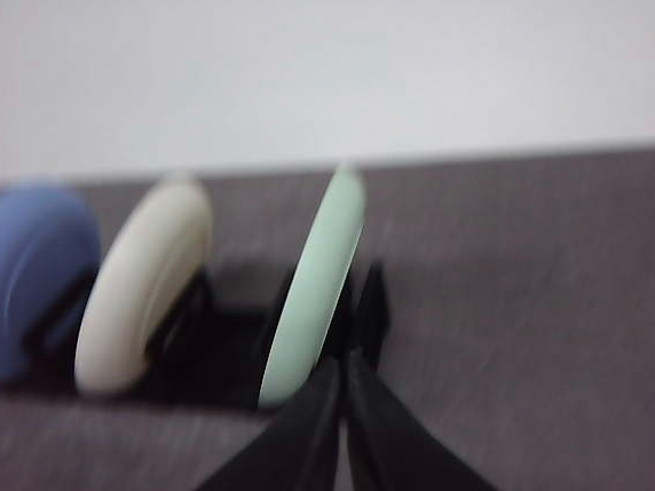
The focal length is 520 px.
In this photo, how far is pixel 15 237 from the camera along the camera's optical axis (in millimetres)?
415

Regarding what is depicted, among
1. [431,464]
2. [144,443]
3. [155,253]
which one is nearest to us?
[431,464]

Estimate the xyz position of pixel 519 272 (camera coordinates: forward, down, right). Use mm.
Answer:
(524, 28, 196)

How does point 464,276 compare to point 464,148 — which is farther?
point 464,148

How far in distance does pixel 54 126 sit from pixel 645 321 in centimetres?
89.9

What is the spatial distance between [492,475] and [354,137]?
0.53 metres

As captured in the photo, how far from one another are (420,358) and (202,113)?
1.786 ft

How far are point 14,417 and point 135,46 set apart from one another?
532mm

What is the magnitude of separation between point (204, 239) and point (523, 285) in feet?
1.02

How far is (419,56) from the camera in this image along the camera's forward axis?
0.68 m

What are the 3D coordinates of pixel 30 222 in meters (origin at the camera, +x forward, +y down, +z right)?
(0.426, -0.018, -0.239)

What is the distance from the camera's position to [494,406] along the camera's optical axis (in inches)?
15.87

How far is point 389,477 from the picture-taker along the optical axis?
0.243 feet

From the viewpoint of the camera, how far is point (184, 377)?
1.572ft

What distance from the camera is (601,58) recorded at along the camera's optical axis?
0.63 meters

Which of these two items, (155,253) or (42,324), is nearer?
(155,253)

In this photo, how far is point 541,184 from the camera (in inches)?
25.61

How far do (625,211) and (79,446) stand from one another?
1.962ft

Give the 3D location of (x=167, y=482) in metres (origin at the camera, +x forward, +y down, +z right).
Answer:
(0.402, 0.183, -0.123)

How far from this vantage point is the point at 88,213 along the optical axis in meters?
0.50

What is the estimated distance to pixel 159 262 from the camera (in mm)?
386

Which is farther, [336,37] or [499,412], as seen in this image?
[336,37]

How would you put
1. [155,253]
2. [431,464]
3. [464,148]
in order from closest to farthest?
[431,464] < [155,253] < [464,148]
